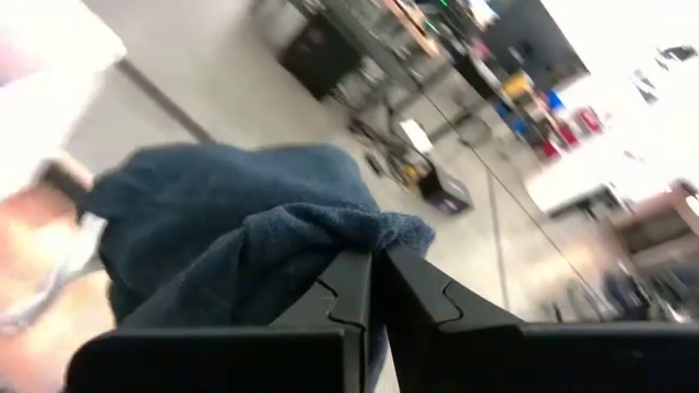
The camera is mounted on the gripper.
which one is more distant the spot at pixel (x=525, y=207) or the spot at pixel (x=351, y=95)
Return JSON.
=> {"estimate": "spot at pixel (x=525, y=207)"}
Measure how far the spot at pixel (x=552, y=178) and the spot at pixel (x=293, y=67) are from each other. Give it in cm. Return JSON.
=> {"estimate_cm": 344}
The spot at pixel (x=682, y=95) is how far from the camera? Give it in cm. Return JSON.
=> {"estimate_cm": 350}
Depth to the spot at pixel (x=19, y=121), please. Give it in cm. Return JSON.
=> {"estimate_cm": 26}
